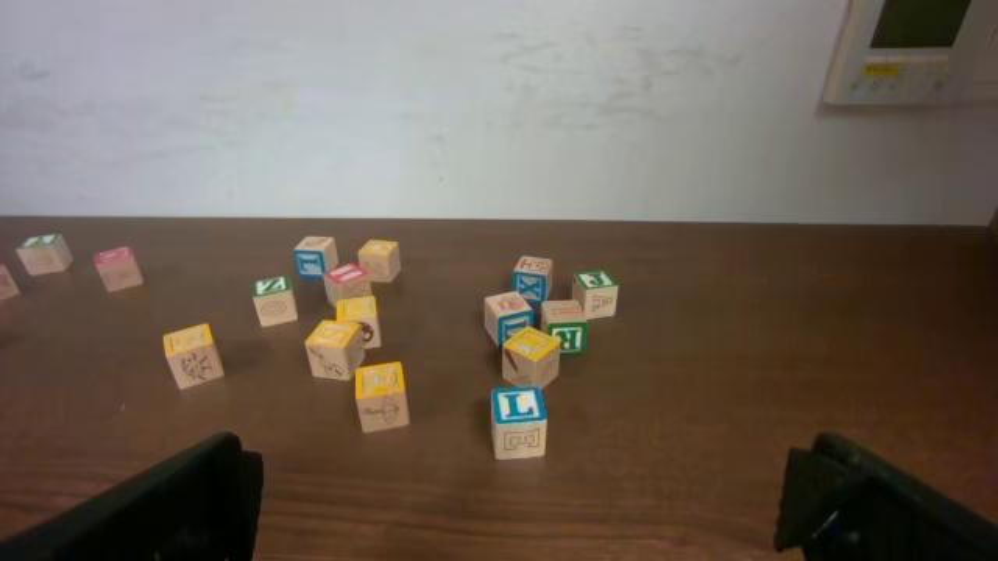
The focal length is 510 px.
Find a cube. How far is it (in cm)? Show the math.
Location: (189, 343)
Endpoints: (184, 330), (201, 382)
Size in pixels = sqrt((201 - 184)^2 + (382 - 330)^2) = 55 px
Physical size ≈ 4.1 cm
Distance from the camera = focal length * physical size / size in pixels = 510 * 4.1 / 55 = 38.0 cm
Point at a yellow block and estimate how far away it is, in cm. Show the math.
Location: (379, 376)
Endpoints: (356, 383), (403, 376)
Size in pixels = sqrt((403 - 356)^2 + (383 - 376)^2) = 48 px
Physical size ≈ 3.1 cm
Distance from the camera = focal length * physical size / size in pixels = 510 * 3.1 / 48 = 32.9 cm
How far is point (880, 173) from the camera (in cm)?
58.4
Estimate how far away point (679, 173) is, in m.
0.596
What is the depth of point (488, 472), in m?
0.302
